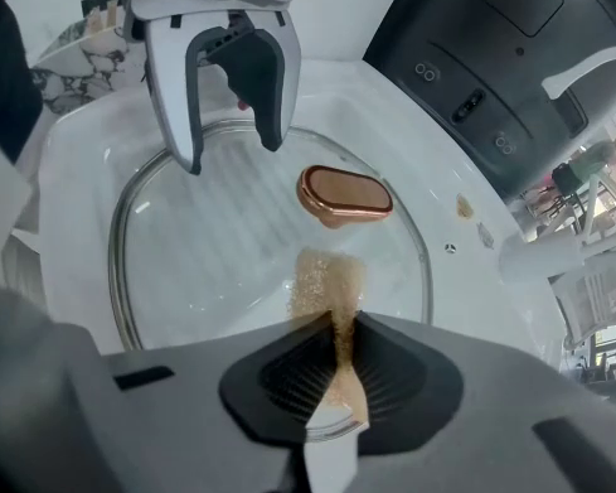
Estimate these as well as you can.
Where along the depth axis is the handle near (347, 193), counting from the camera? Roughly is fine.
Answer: around 11 centimetres
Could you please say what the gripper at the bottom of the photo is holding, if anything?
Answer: It is holding a tan, rough-textured item that looks like a brush or sponge with a white end.
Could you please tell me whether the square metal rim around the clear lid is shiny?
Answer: The rim is rounded, not square, and looks shiny.
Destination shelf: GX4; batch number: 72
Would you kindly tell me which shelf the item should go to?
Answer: Shelf GX4.
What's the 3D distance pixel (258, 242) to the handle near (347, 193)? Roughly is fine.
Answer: around 9 centimetres
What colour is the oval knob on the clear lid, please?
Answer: Copper, or reddish-brown.
